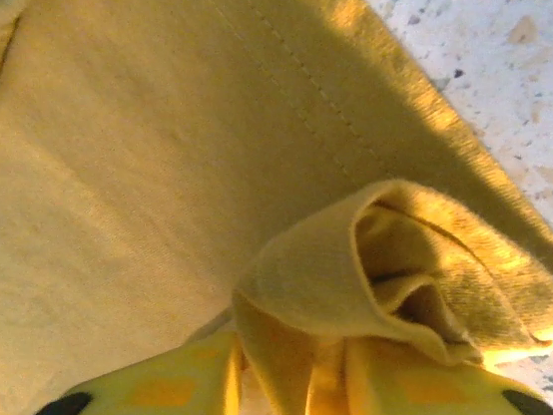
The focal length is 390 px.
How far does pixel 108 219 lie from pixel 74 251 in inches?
0.99

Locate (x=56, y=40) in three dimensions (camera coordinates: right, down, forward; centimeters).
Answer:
(-5.5, -4.2, 9.9)

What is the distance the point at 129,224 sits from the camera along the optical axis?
0.11 meters

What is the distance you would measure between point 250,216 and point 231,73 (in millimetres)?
32

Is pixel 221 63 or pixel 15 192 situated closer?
pixel 221 63

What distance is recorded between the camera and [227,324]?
0.11m

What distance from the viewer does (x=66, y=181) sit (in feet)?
0.39

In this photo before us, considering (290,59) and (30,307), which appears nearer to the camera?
(290,59)

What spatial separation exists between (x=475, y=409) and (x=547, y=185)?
38 millimetres

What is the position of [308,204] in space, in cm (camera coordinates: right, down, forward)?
(0.7, -0.1, 8.4)

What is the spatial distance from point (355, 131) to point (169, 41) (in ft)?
0.15

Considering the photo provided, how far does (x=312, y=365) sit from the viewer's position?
85 mm

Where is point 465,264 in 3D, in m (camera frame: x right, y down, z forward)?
(0.032, 0.010, 0.066)

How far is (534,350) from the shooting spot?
67mm

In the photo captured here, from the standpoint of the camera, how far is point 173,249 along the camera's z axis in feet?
0.36

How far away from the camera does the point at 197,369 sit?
7.3 cm

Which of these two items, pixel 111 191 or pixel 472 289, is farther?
pixel 111 191

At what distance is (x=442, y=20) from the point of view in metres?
0.06

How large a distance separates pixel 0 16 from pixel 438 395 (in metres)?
0.12

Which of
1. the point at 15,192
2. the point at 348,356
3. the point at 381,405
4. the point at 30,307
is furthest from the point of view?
the point at 30,307

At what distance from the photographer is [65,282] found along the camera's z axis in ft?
0.46

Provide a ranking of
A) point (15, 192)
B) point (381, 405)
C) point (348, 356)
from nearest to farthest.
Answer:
point (381, 405)
point (348, 356)
point (15, 192)
